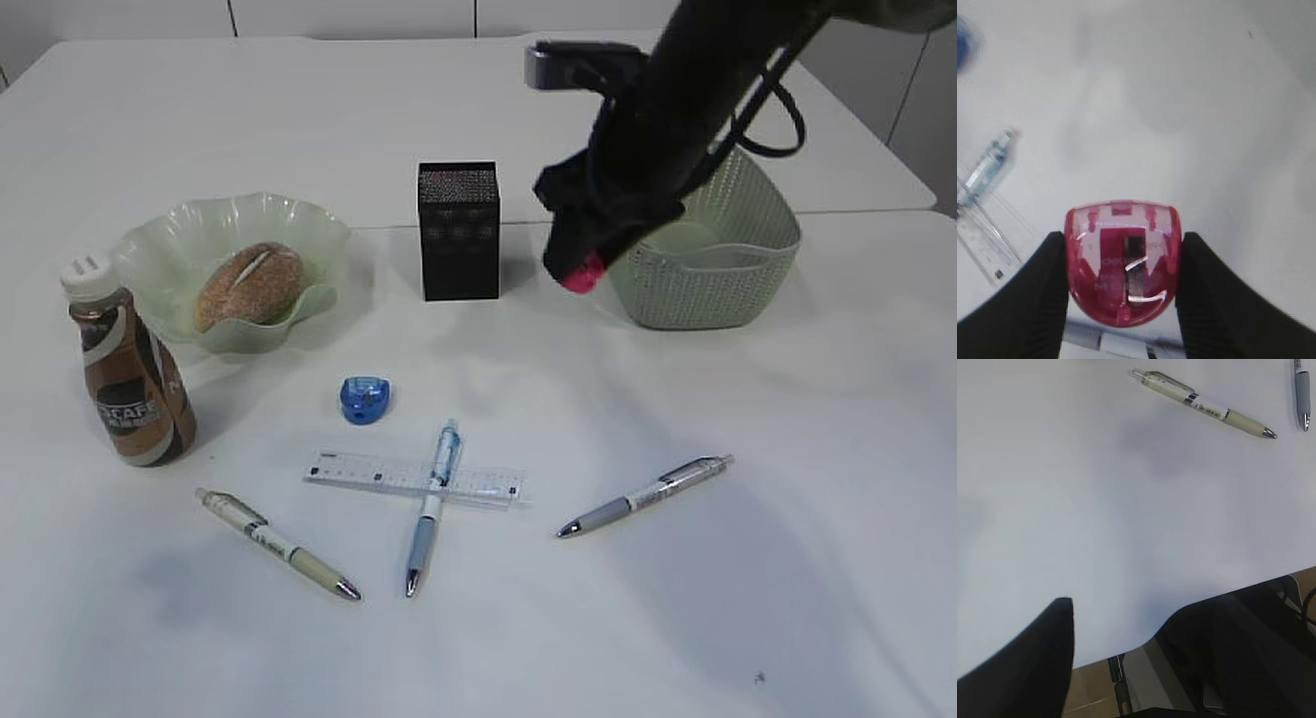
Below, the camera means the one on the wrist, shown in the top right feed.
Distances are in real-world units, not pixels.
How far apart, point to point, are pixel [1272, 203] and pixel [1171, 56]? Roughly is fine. 11 centimetres
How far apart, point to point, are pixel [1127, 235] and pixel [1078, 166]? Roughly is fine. 14 centimetres
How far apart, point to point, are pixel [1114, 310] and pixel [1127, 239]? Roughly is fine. 2 centimetres
